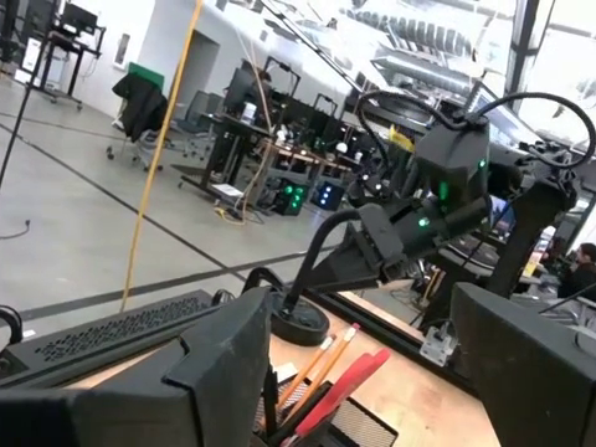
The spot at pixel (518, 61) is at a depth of 3.16 meters.
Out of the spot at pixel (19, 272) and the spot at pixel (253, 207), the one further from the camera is the spot at pixel (253, 207).
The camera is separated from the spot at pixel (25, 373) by 0.37 meters.
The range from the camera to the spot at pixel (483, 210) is 0.41 meters.
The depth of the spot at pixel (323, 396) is 0.33 meters.
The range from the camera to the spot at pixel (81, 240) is 2.49 meters.
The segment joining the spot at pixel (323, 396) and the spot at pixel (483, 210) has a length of 0.25 meters.
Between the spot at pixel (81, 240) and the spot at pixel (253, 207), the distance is 2.38 meters.
